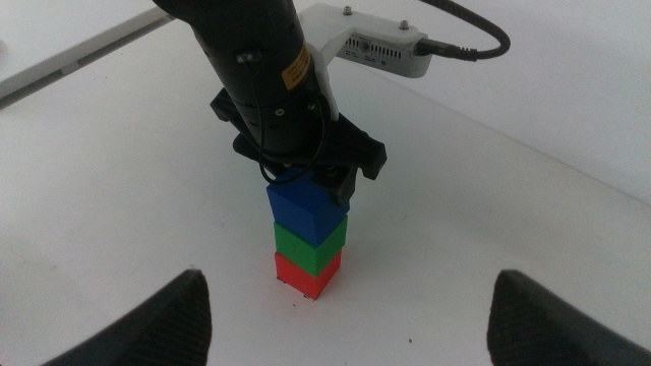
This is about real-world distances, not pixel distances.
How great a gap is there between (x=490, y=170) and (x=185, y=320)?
0.564 metres

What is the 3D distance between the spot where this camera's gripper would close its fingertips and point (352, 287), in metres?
0.375

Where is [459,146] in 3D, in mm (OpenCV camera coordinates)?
(182, -48, 629)

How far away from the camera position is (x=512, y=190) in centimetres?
58.5

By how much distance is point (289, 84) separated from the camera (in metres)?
0.258

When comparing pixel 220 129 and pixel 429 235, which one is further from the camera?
pixel 220 129

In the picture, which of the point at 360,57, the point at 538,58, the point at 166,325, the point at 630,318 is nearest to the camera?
the point at 166,325

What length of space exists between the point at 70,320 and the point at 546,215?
539mm

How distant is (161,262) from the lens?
494 millimetres

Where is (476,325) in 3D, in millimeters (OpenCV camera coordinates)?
(152, 145, 465)

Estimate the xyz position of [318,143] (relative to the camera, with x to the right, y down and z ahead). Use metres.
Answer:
(-0.005, -0.026, 0.312)

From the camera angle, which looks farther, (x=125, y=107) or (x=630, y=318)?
(x=125, y=107)

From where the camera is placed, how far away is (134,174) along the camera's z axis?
22.36 inches

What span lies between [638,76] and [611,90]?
0.032 metres

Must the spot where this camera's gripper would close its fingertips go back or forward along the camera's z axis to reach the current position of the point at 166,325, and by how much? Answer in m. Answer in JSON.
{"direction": "back", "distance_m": 0.028}

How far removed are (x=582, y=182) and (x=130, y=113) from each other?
0.608 metres

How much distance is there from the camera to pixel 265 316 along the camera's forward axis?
0.459 meters

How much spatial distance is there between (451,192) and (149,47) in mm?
516

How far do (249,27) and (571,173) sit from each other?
533 mm

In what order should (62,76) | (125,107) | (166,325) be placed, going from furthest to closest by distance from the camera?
(62,76)
(125,107)
(166,325)

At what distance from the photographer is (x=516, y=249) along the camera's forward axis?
1.740 ft

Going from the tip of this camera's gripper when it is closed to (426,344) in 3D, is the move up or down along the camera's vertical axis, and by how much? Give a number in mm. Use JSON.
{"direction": "down", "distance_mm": 126}

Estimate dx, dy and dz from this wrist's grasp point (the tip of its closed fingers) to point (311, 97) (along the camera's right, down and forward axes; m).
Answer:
(-0.015, -0.083, 0.161)

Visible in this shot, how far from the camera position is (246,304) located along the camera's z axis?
1.530 feet

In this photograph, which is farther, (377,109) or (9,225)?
(377,109)

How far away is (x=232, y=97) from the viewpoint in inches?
10.47

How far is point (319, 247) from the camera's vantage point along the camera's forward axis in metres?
0.405
